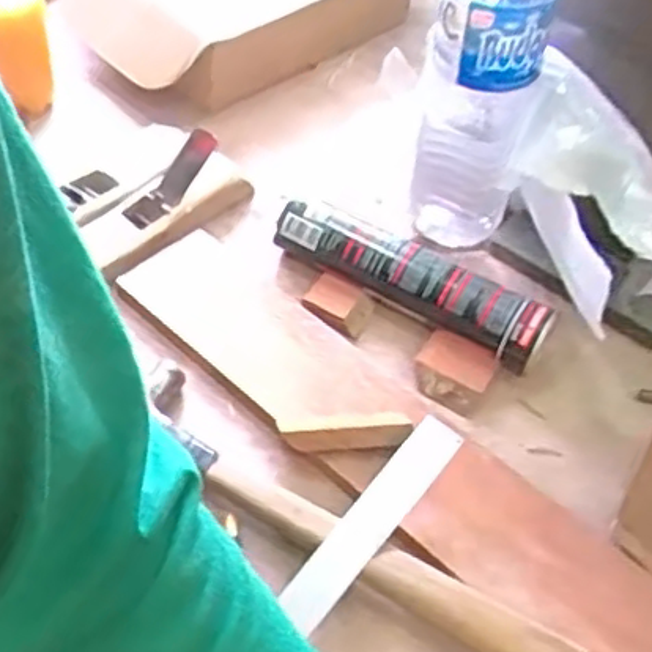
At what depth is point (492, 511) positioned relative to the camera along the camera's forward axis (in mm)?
535

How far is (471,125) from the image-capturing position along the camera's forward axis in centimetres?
60.9

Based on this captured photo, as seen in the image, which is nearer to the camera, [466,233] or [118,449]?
[118,449]

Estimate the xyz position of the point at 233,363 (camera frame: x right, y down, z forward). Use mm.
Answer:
(-64, 26, 609)

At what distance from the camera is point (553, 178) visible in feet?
1.868

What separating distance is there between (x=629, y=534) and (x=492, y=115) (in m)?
0.282

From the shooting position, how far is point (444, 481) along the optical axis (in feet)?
1.774

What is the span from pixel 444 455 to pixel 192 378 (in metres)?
0.175

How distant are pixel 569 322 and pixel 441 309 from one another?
0.301ft

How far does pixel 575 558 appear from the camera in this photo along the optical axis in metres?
0.517

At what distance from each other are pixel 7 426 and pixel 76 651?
0.096m

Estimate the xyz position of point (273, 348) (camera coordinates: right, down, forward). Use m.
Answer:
(-0.037, 0.016, 0.615)

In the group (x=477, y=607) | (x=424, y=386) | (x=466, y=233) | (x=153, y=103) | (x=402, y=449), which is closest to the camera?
(x=477, y=607)

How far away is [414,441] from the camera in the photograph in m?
0.535

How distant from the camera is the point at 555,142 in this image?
0.587 m

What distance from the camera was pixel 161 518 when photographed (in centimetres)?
28.7

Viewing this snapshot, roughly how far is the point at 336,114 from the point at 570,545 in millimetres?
448

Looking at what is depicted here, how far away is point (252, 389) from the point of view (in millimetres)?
592

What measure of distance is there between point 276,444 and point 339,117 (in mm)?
364

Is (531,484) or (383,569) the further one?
(531,484)

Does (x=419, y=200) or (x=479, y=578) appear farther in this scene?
(x=419, y=200)

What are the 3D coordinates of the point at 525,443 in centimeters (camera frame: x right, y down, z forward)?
(12.6, 7.5, 57.4)

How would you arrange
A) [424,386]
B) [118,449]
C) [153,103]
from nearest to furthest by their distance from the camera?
1. [118,449]
2. [424,386]
3. [153,103]
